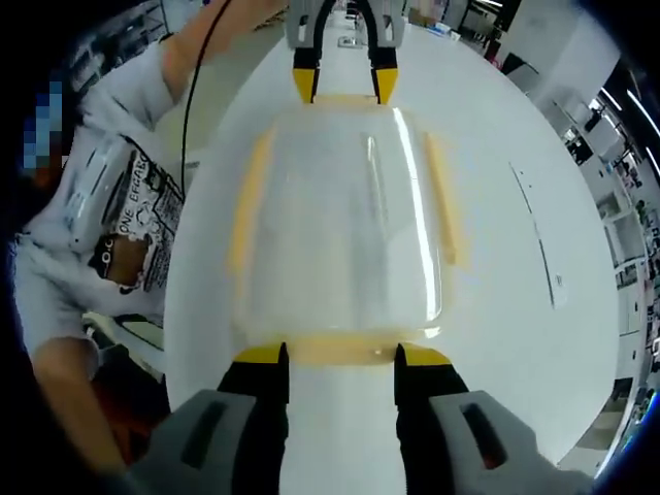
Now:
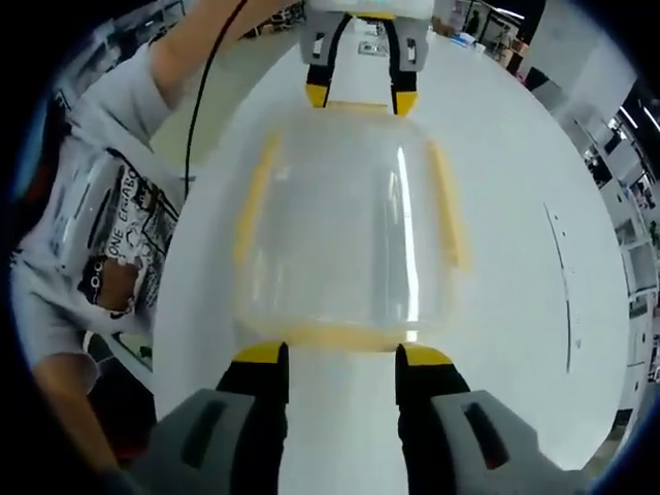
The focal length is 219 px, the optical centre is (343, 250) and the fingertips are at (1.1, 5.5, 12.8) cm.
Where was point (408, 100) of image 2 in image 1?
[390, 80]
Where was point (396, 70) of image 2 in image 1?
[375, 49]
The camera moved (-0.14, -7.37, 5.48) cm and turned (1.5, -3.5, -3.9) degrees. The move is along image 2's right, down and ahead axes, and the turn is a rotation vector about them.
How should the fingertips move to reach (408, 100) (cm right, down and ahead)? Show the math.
Match in image 1: (390, 80)
Lens distortion: too large to triangulate
Depth: about 16.2 cm
Right of the camera: about 6.1 cm
Down from the camera: about -14.1 cm
From the fingertips = (right, down, depth) - fingertips = (6.1, -14.1, 16.2) - (1.1, 5.5, 12.8) = (5.0, -19.6, 3.4) cm
If I closed now, would that point be between the fingertips? no
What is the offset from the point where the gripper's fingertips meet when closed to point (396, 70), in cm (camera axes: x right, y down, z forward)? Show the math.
Match in image 1: (375, 49)
Lens distortion: too large to triangulate
Depth: about 13.5 cm
Right of the camera: about 4.6 cm
Down from the camera: about -15.4 cm
From the fingertips = (right, down, depth) - fingertips = (4.6, -15.4, 13.5) - (1.1, 5.5, 12.8) = (3.5, -20.9, 0.7) cm
If I closed now, would that point be between the fingertips? no
